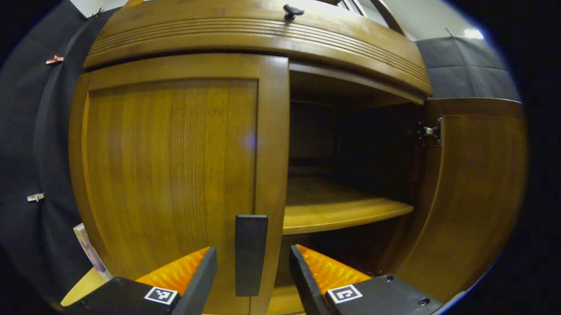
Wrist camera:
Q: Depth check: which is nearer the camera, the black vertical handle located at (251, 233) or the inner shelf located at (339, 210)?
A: the black vertical handle
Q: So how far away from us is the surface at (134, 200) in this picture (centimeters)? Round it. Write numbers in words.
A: fifteen centimetres
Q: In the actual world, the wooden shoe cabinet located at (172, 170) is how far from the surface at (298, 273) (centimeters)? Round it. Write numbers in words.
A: sixteen centimetres
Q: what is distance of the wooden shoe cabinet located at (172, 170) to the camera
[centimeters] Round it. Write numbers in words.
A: sixteen centimetres
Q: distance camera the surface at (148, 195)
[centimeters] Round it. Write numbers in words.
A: sixteen centimetres
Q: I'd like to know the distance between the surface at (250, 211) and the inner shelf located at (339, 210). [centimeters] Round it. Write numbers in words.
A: fifteen centimetres
